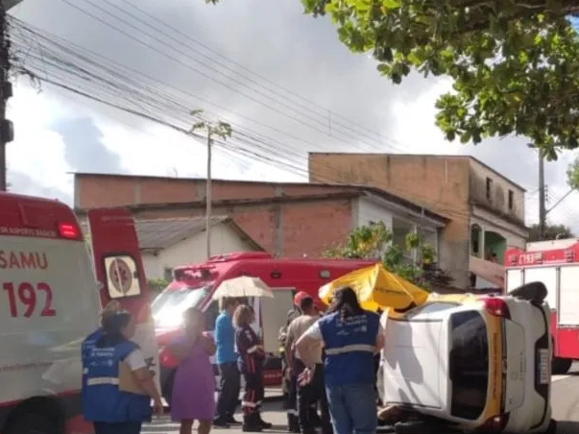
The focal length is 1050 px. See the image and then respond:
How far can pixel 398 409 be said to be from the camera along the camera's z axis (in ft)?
40.6

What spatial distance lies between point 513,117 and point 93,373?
5.19 metres

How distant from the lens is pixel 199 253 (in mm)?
38836

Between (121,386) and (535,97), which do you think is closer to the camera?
(121,386)

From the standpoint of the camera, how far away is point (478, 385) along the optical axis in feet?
37.3

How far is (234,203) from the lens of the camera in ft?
148

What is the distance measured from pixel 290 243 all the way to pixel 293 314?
30.4m

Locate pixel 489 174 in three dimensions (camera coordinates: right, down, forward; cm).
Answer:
(1140, -244, 5982)

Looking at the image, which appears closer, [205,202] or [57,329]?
[57,329]

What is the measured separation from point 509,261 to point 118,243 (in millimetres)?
15051

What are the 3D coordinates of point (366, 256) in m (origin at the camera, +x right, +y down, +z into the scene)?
(2.79, 1.44, 38.07)

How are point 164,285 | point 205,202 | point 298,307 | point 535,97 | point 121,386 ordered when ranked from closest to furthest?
point 121,386 < point 535,97 < point 298,307 < point 164,285 < point 205,202

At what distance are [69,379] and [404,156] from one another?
47187 millimetres

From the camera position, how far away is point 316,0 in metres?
10.4

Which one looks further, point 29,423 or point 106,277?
point 106,277

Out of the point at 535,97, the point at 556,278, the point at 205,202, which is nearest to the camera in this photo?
the point at 535,97

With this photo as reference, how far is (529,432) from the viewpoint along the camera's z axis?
38.8ft

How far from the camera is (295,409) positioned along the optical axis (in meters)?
13.1

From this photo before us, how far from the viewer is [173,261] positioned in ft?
125

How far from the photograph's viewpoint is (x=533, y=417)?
11.7m

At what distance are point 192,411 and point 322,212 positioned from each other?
110 ft

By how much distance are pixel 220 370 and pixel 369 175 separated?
42248 millimetres

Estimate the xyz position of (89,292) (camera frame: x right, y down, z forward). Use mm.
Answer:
(-1808, 682, 9544)
